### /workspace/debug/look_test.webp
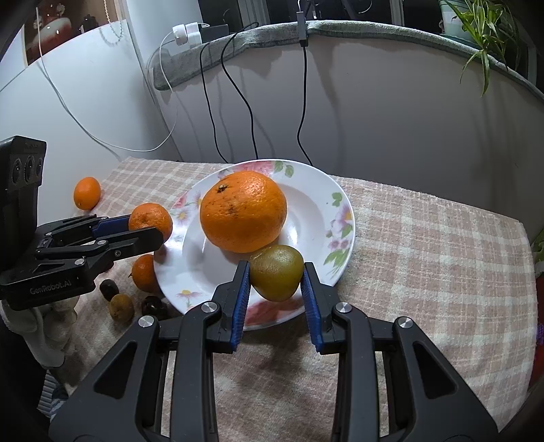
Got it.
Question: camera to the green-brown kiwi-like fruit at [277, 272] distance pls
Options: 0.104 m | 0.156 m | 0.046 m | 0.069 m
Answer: 0.104 m

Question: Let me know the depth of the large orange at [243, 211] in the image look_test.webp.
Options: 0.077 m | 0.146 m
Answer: 0.146 m

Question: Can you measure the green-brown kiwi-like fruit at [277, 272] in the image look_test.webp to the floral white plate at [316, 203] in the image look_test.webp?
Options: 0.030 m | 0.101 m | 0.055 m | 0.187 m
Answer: 0.101 m

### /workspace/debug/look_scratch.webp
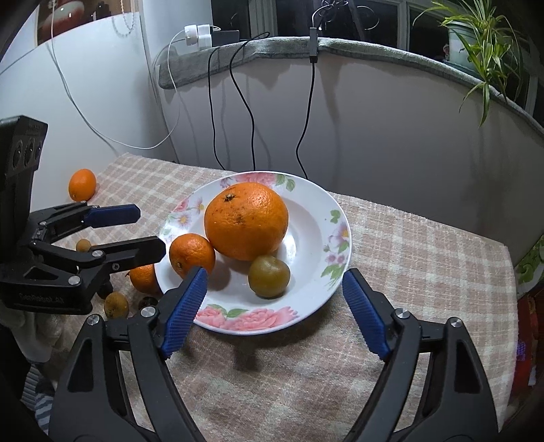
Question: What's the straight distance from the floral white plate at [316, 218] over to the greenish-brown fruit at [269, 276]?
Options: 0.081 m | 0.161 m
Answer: 0.081 m

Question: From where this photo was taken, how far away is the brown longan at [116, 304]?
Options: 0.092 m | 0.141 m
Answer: 0.141 m

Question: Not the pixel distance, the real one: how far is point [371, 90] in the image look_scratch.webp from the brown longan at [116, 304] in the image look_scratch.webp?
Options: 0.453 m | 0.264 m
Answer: 0.453 m

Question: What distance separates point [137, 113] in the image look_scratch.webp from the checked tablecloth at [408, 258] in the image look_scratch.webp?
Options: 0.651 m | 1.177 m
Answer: 0.651 m

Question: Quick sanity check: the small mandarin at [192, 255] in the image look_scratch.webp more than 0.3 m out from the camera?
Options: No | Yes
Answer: No

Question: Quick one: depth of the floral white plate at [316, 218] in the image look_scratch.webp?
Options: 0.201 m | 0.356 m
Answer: 0.201 m

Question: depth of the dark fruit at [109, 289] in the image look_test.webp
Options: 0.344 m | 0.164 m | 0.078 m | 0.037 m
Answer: 0.164 m

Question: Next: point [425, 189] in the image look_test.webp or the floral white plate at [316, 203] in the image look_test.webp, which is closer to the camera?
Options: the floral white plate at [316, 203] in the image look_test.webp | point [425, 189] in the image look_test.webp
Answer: the floral white plate at [316, 203] in the image look_test.webp

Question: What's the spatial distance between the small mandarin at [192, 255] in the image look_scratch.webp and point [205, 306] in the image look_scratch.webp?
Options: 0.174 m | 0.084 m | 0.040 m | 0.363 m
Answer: 0.040 m

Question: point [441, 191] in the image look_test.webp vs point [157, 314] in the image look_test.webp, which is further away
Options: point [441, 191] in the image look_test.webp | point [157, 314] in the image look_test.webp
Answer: point [441, 191] in the image look_test.webp

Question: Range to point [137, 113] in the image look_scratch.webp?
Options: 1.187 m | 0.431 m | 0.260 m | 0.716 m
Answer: 0.431 m

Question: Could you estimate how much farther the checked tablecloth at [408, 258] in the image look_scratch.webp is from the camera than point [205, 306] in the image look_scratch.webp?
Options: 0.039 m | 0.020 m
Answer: 0.039 m

